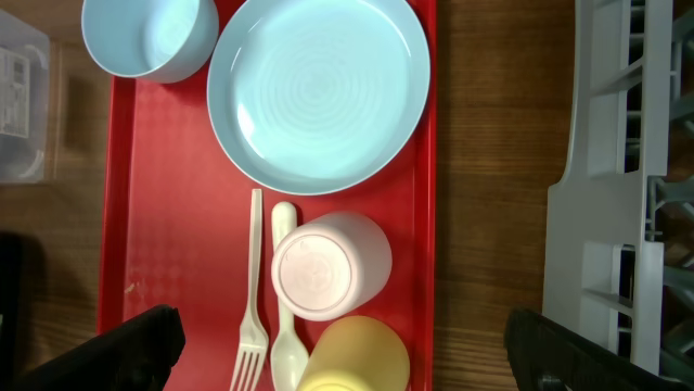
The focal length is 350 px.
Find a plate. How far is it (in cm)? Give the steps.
Position in the image: (321, 68)
Opposite edges: (207, 97), (426, 97)
Span in the image = 426 - 207 = 219 px
Real span: about 18.3 cm
Distance from the camera = focal length * real span / span in the image = 350 * 18.3 / 219 = 29.2 cm
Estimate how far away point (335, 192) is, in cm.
29.2
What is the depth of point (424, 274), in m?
0.260
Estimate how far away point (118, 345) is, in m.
0.070
